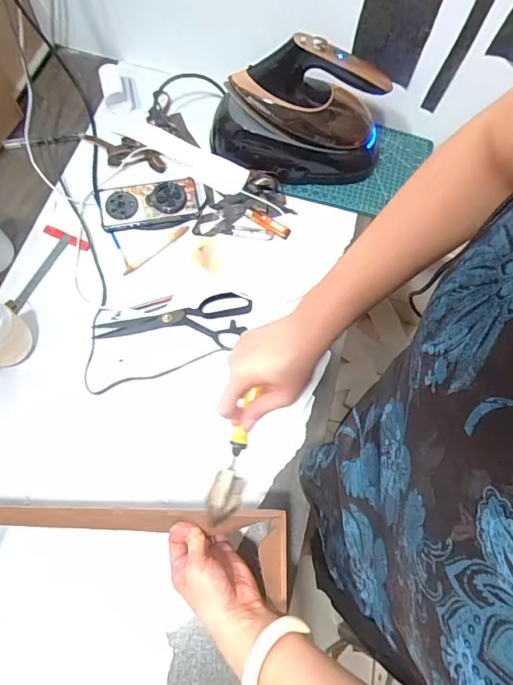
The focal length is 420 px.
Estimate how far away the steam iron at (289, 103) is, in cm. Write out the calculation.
Edge pixels: (224, 84), (392, 84)
Real size across the line of sight ≈ 29.9 cm
Size in the image = 392 − 224 = 168 px
Distance = focal length × real size / size in the image = 420 × 29.9 / 168 = 74.8 cm
